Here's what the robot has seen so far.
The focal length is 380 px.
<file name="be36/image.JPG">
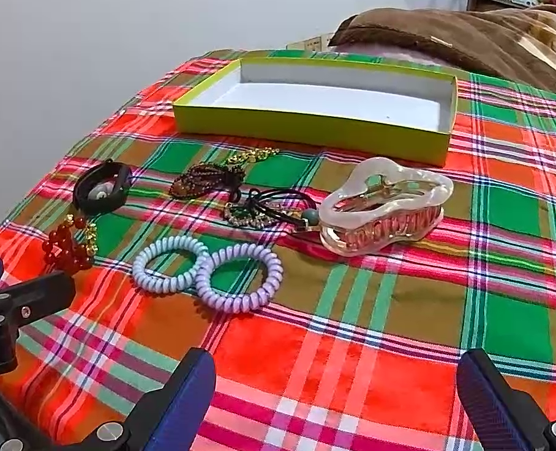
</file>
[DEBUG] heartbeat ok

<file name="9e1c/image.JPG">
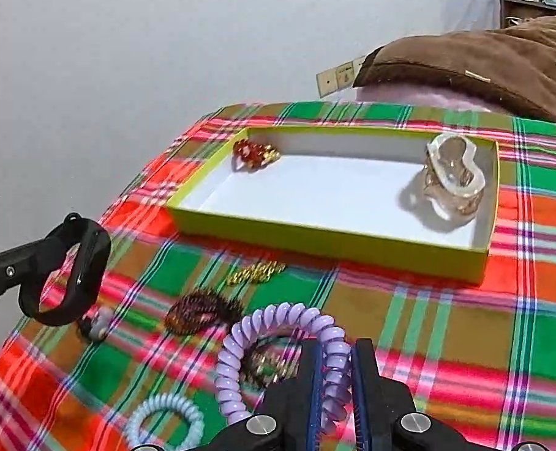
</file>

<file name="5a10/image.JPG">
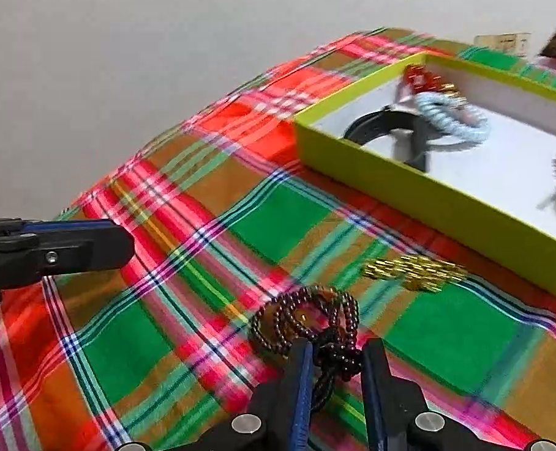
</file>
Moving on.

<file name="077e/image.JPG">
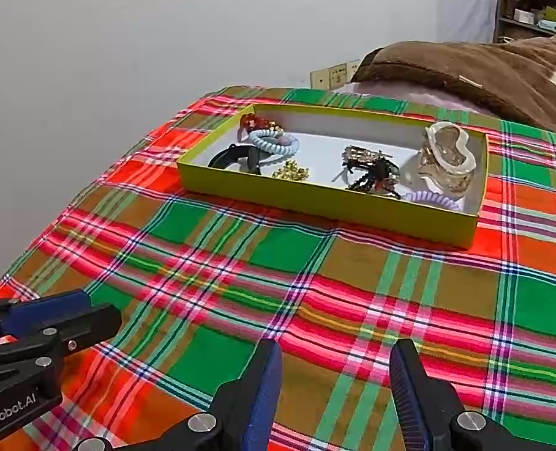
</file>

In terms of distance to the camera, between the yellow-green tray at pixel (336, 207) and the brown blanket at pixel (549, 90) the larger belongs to the brown blanket.
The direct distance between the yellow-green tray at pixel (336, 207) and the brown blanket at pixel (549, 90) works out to 564 mm.
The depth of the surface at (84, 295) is 198 mm.
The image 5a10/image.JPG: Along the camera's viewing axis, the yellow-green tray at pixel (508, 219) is 132 mm out.
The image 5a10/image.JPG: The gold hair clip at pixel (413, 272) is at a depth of 162 mm.
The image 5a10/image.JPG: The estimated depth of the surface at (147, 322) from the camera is 177 mm.
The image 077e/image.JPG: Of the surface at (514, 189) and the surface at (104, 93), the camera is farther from the surface at (104, 93).
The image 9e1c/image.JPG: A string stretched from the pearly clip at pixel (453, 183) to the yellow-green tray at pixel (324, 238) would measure 109 mm.
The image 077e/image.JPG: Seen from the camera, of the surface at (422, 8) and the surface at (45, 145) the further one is the surface at (422, 8).
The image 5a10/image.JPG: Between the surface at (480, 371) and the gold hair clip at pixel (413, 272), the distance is 56 mm.
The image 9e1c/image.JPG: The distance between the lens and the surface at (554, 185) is 276 mm.
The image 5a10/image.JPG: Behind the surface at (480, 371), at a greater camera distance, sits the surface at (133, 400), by 27 mm.
